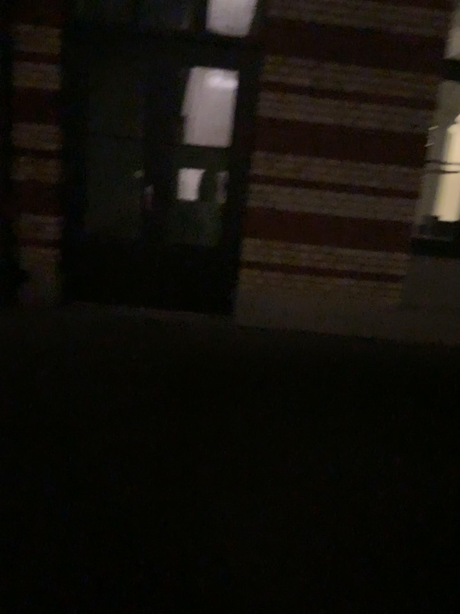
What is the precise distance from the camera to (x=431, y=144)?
455 centimetres

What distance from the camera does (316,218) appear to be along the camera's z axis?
468 centimetres

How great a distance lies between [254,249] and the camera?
15.6 ft

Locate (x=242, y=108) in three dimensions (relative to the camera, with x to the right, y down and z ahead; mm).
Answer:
(116, -1727, 4617)

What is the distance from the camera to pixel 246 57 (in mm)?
4480

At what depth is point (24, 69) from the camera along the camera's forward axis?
4281 mm

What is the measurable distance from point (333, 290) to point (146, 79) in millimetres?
2554

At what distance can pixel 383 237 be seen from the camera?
15.5 feet

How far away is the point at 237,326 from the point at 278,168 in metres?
1.49

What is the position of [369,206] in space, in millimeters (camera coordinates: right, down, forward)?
(1270, -853, 4664)

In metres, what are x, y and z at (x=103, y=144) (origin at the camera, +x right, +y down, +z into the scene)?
(-1.15, -1.42, 4.68)

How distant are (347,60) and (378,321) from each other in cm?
235

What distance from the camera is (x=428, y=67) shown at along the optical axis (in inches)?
173

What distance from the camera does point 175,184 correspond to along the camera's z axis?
4.81 metres

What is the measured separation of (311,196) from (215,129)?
1.08 m

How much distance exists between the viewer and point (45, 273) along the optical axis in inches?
187
